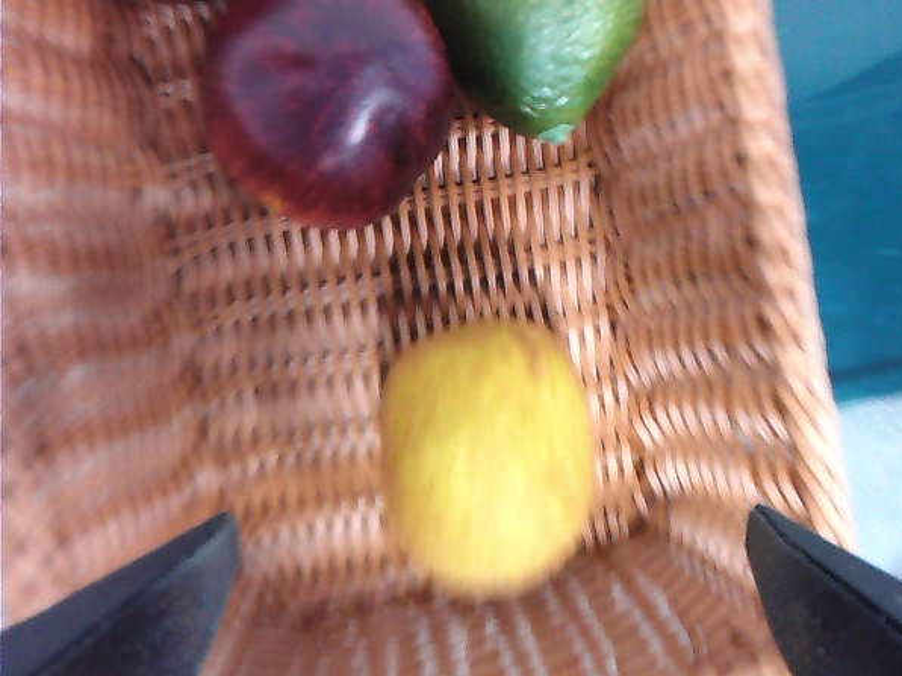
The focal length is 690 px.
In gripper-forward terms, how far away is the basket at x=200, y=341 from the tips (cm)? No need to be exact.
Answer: 9
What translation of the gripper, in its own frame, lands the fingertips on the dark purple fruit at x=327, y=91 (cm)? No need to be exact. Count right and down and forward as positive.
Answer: (-4, -7, 6)
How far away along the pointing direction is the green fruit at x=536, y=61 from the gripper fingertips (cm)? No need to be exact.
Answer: 8
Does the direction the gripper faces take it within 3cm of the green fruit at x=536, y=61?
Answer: no
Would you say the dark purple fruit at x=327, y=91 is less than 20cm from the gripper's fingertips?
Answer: yes
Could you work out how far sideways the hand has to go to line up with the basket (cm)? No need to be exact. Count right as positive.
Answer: -9
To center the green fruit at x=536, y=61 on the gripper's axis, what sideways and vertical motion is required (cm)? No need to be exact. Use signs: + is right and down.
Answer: (1, -8)
